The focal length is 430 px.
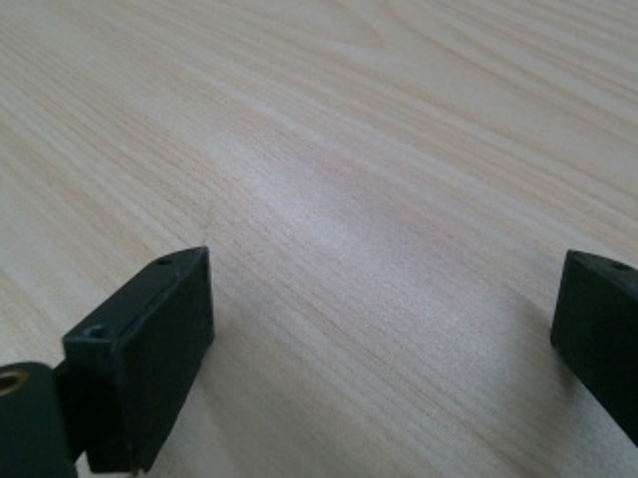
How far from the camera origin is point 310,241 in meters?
0.115

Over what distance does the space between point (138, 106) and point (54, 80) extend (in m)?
0.033

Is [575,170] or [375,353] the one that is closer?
[375,353]

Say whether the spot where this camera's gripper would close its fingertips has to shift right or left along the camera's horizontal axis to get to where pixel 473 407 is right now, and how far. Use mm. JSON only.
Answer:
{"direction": "right", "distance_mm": 20}

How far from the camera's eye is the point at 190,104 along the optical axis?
14.1 centimetres

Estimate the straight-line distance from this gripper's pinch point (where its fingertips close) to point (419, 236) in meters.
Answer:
0.016

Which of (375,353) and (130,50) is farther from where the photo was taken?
(130,50)

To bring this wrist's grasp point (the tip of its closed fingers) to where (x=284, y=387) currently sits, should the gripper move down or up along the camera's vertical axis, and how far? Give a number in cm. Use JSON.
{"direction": "down", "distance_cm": 2.5}

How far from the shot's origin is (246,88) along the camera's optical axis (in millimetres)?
143

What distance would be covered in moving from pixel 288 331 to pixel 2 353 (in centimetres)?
6.7

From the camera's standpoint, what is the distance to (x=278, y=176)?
126 millimetres

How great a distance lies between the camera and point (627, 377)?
70 mm

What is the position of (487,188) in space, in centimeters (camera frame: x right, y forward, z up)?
(4.8, 12.1, 1.4)

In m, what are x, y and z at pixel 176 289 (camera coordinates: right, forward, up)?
(-0.024, 0.074, -0.009)

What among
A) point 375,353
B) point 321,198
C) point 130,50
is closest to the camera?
point 375,353

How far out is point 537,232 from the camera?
113mm

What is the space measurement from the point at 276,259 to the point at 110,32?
113 mm

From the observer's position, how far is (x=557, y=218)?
11.5 cm

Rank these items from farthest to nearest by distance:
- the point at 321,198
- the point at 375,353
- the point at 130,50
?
the point at 130,50 → the point at 321,198 → the point at 375,353

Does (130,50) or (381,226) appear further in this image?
(130,50)

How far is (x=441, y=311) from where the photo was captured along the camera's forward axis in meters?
0.104

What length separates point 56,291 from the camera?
11.1cm

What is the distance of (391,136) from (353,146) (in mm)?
12

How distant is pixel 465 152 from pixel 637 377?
0.077 m

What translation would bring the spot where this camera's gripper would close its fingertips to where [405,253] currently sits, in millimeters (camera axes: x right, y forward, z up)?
(8, 0, 5)

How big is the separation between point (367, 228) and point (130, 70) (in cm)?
10.0

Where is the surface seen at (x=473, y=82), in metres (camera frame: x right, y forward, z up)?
(0.051, 0.141, 0.052)
